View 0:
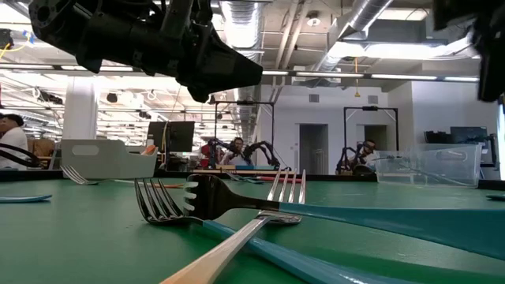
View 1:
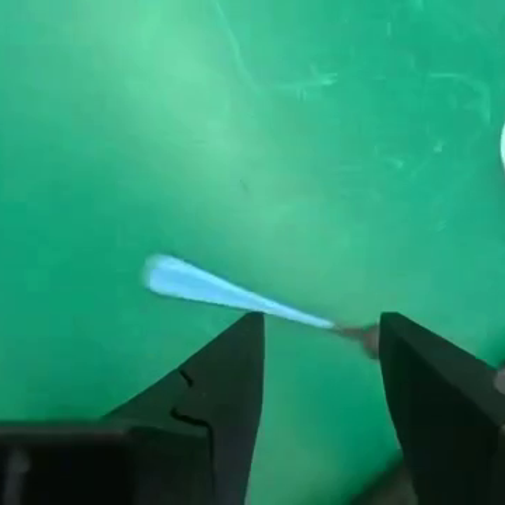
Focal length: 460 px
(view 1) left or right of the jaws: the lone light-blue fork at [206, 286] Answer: left
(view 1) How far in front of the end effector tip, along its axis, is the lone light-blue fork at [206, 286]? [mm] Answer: about 107 mm
